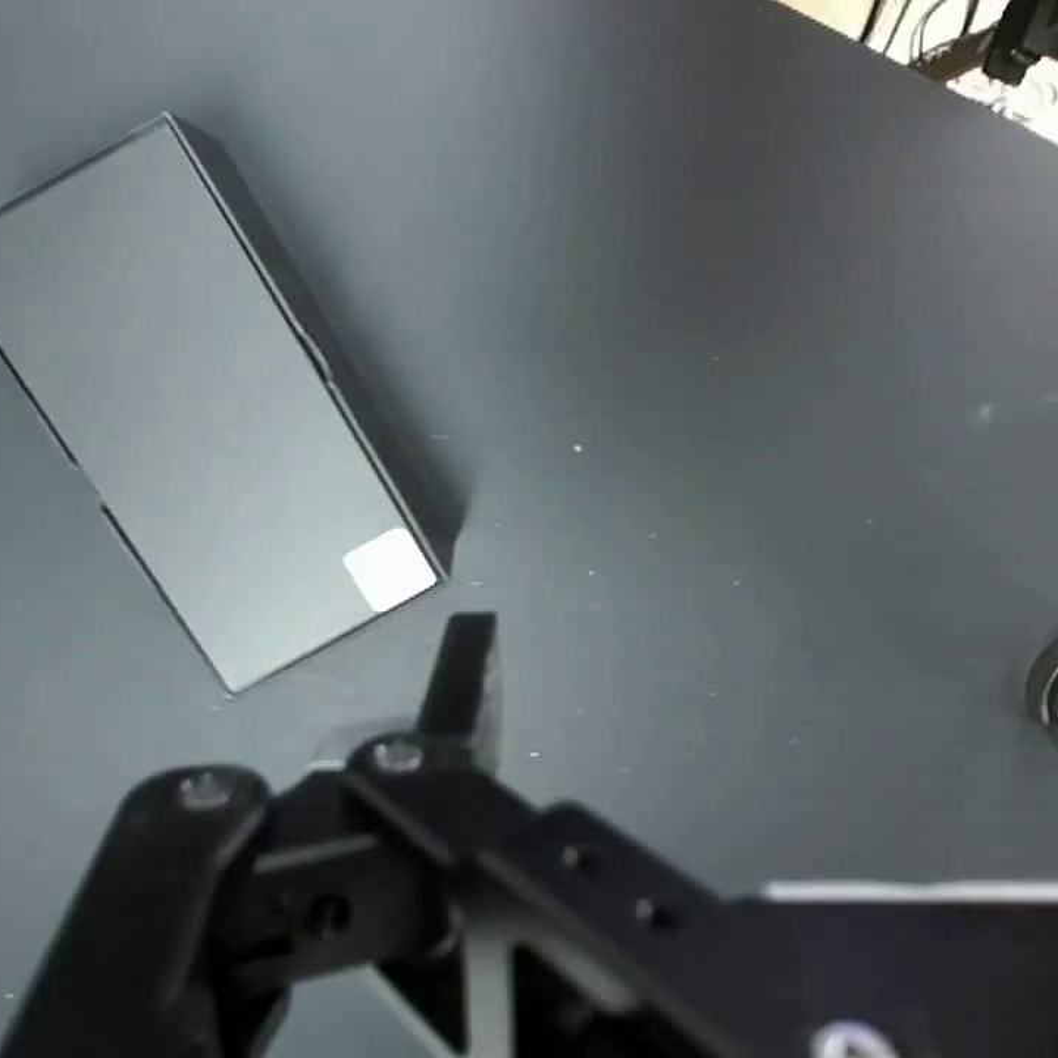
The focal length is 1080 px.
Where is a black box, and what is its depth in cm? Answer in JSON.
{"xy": [168, 362], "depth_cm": 39.8}
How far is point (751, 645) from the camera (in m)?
0.53
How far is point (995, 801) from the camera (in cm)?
55.8
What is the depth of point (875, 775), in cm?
55.0
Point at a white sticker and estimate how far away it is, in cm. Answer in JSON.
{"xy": [390, 570], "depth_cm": 42.6}
